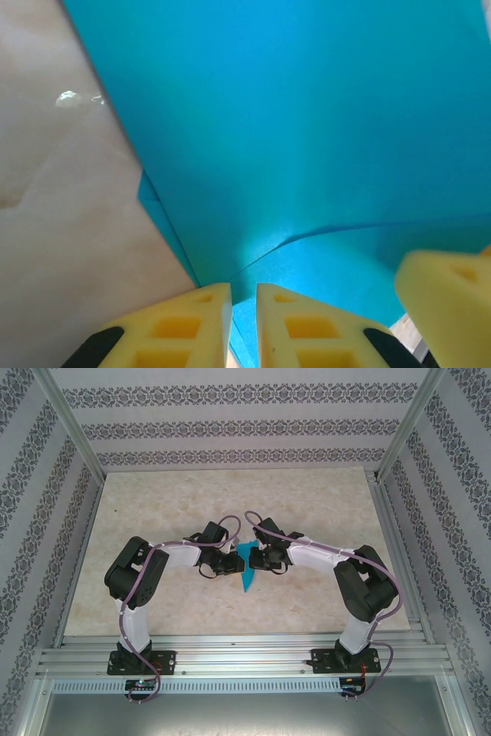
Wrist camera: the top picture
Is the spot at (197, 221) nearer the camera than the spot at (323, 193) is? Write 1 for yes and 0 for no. 1
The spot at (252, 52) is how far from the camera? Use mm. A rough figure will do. 74 millimeters
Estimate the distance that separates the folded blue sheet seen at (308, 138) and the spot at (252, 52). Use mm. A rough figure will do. 31 millimeters
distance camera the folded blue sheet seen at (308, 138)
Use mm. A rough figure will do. 92 millimeters
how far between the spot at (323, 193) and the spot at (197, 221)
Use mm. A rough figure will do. 45 millimeters
